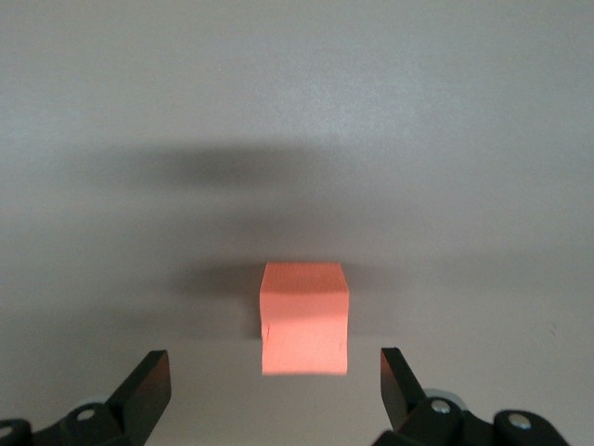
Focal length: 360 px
Check whether the orange block measures more than 2cm from side to side.

Yes.

how big is the orange block lengthwise

around 8.2cm

